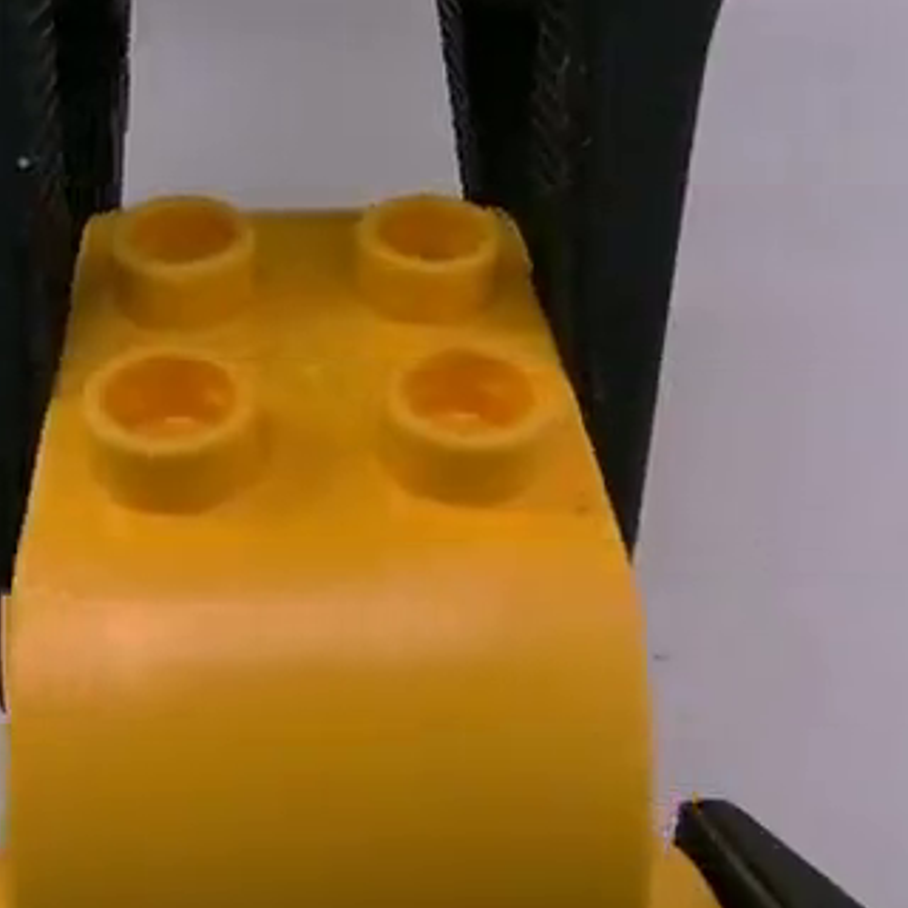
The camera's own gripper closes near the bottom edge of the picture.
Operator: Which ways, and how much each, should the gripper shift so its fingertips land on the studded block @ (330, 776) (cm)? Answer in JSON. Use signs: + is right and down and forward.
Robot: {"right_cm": -0.1, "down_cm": -3.1, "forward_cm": -2.3}
